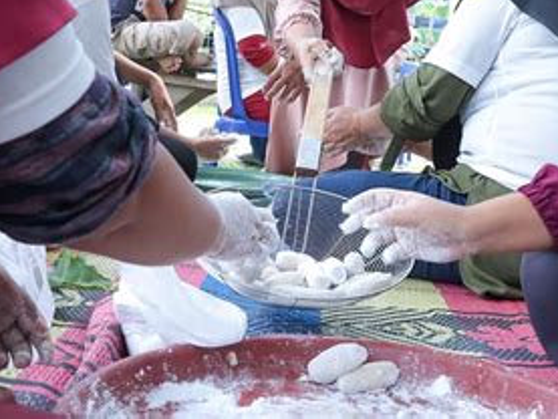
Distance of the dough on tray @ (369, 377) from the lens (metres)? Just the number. 1.41
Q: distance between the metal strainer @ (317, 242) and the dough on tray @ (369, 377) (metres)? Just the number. 0.56
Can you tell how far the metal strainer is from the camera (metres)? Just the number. 1.96
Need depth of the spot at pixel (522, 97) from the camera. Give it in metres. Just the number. 2.17
